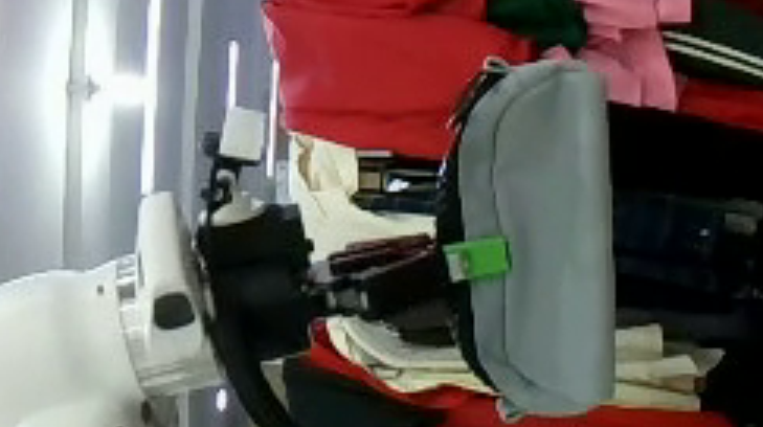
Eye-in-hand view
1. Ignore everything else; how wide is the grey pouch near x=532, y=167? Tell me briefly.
Something like 9.6cm.
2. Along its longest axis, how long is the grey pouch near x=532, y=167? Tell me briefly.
Somewhere around 21.0cm.
